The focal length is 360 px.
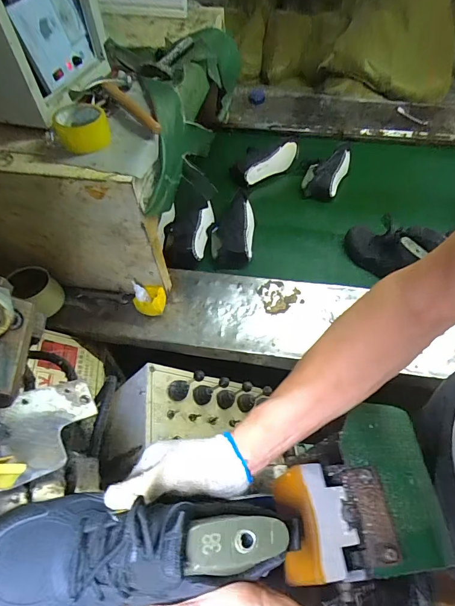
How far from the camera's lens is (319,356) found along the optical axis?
1.233 feet

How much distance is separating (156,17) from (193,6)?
115 mm

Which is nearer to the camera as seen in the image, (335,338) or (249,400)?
(335,338)

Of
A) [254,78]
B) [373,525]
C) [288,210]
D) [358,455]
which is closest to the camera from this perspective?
[373,525]

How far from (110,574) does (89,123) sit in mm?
763

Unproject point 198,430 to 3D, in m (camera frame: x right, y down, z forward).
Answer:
(-0.056, 0.252, 0.707)

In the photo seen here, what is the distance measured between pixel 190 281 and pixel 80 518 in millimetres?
716

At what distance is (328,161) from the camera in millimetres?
1263

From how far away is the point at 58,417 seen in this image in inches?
15.15

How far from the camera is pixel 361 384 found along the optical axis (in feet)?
1.212

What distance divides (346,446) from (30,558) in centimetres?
30.7

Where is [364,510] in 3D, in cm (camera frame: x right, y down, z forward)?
(13.6, 20.7, 34.3)

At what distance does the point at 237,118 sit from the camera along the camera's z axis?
1402 mm

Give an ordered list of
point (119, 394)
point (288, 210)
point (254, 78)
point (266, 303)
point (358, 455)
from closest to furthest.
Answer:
point (358, 455) → point (119, 394) → point (266, 303) → point (288, 210) → point (254, 78)

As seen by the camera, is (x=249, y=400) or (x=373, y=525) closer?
(x=373, y=525)

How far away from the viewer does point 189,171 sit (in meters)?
0.904

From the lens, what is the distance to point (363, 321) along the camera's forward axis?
0.368m

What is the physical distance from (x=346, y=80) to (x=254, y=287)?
142.2cm

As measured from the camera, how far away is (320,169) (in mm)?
1255

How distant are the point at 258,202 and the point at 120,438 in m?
0.823

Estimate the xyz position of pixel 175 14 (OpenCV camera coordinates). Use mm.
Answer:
(-156, -875, 1169)

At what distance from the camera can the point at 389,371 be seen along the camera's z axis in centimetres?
37.1

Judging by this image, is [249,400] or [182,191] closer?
[249,400]
